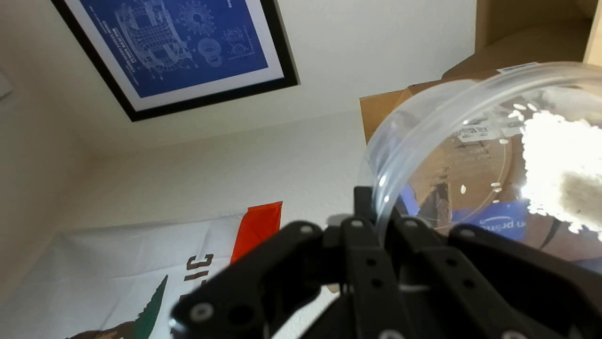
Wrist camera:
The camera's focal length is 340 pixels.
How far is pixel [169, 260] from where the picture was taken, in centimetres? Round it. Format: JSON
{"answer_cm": 102}

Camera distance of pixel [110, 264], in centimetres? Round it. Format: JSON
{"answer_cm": 107}

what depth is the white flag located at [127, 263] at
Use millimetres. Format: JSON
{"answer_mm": 1053}

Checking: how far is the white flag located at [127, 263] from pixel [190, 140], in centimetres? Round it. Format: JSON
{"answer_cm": 64}

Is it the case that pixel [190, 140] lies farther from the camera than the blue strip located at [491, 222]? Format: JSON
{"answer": true}

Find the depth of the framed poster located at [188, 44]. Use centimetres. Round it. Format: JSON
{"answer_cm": 130}

